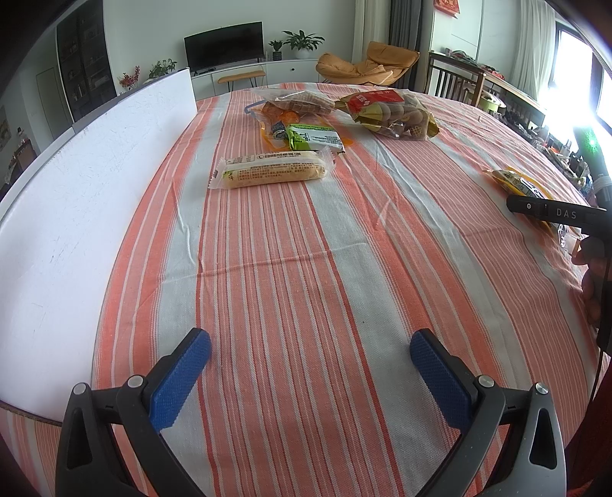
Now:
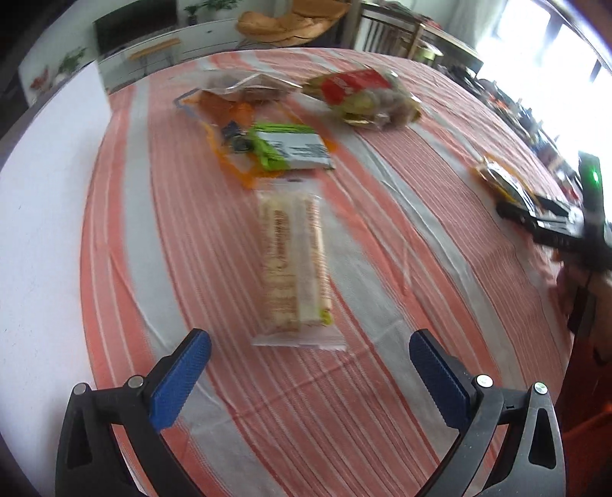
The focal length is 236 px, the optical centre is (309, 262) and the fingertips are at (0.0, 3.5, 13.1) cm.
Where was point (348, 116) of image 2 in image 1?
[361, 119]
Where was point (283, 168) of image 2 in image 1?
[303, 146]
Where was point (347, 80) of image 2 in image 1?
[367, 96]
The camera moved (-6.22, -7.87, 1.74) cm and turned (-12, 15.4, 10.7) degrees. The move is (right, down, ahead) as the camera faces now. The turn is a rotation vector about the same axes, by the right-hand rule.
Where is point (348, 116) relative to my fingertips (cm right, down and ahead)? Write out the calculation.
In image 1: (361, 119)
Lens distortion: large, but it mostly cancels out here
Without the rotation = (361, 119) rotated by (12, -15.4, -10.7) degrees = (263, 40)
Disparity in x = 263 - 348 = -85 px
Pixels from centre = 263 - 309 = -46 px
Depth = (focal length * move right - pixels from centre * move ahead) / disparity = (236 * (-6.22) - (-46) * 1.74) / (-85) = (-1467.92 - (-80.04)) / (-85) = -1387.88 / (-85) = 16.3 cm
Right of the camera ≈ 3.2 cm
Down from the camera ≈ -11.8 cm
From the fingertips = (right, down, depth) - fingertips = (3.2, -11.8, 16.3) - (0.0, 3.5, 13.1) = (3.2, -15.3, 3.2) cm
Between the fingers? no
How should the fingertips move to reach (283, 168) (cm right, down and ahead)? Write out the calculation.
In image 1: (303, 146)
Lens distortion: too large to triangulate
Depth by eye ≈ 14.7 cm
Right of the camera ≈ -1.7 cm
Down from the camera ≈ -6.2 cm
From the fingertips = (right, down, depth) - fingertips = (-1.7, -6.2, 14.7) - (0.0, 3.5, 13.1) = (-1.7, -9.7, 1.6) cm
Between the fingers? no
